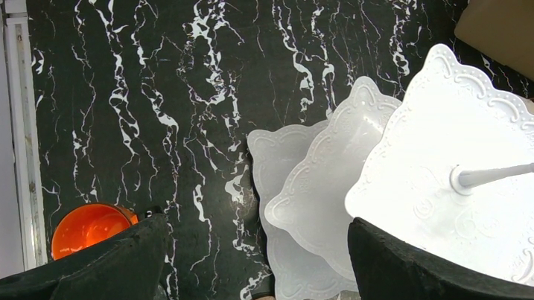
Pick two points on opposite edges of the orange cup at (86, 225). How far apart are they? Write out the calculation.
Real size ≈ 8.1 cm
Opposite edges: (52, 240), (125, 209)
Size in the image = √((125 - 52)² + (240 - 209)²) = 79 px
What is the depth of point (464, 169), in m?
0.23
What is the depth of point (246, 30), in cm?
50.4
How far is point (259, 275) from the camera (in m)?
0.45
